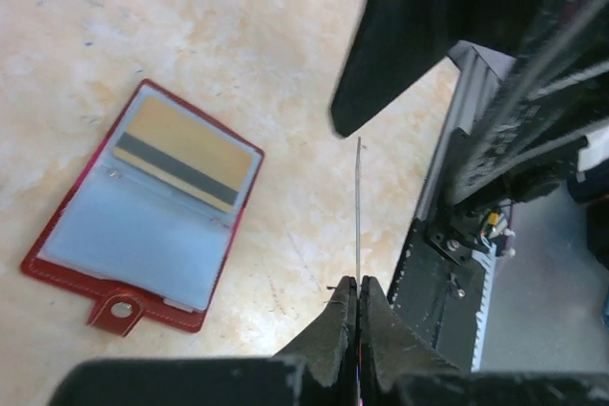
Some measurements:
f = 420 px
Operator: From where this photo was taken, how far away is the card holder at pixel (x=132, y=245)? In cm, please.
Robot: 25.4 cm
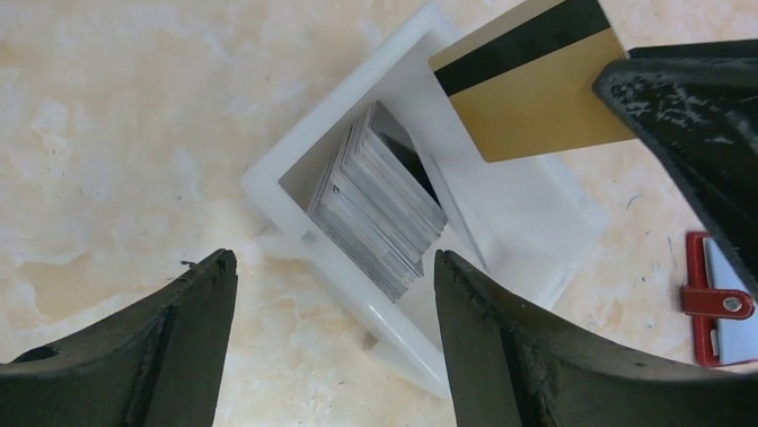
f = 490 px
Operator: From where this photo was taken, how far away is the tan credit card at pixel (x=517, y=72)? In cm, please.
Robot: 16.9 cm
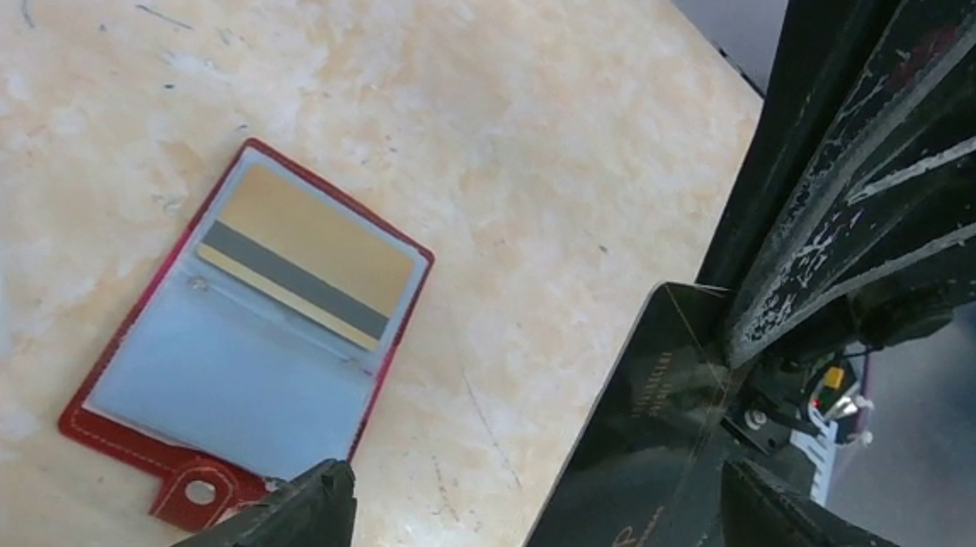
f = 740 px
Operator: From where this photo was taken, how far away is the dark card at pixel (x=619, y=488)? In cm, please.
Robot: 15.2 cm
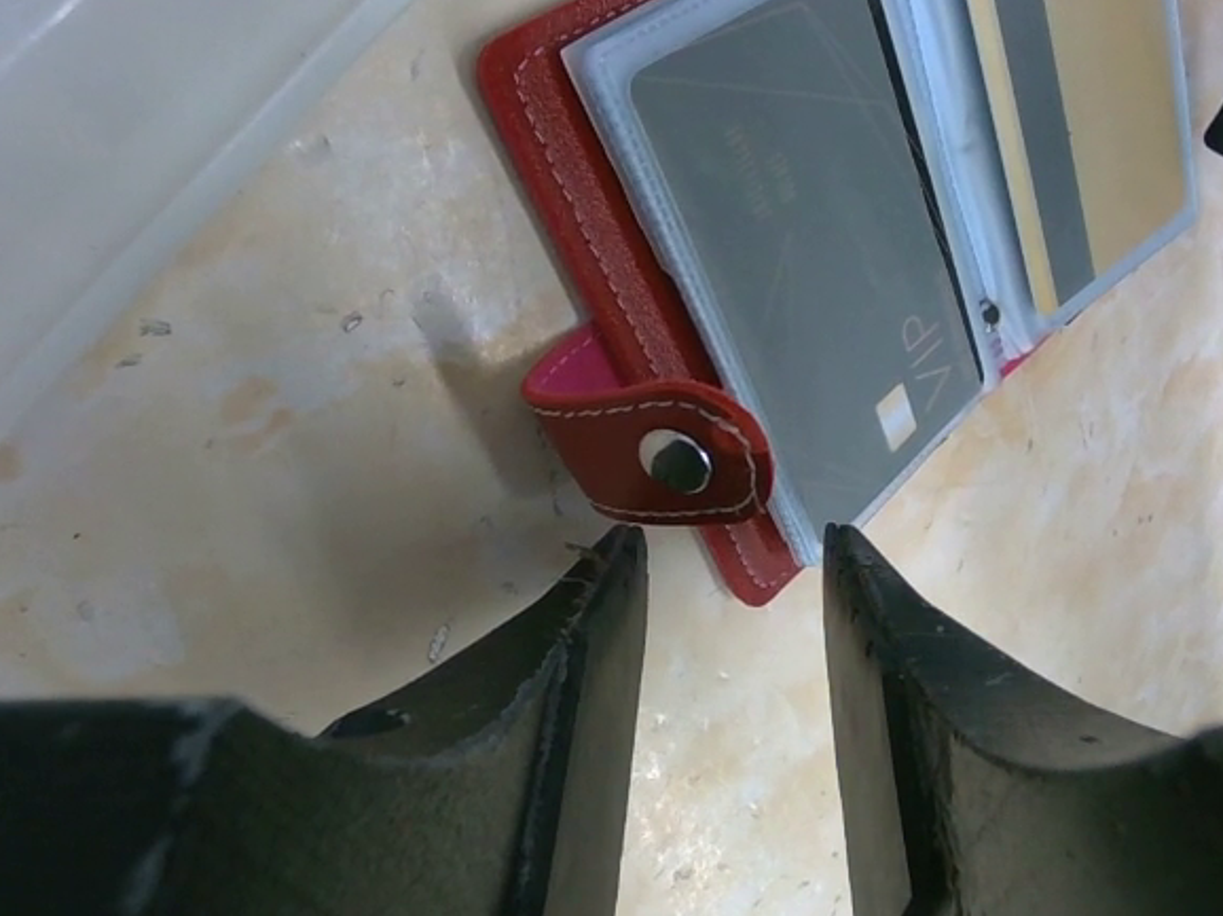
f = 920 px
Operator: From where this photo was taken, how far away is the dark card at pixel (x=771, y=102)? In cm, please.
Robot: 13.9 cm
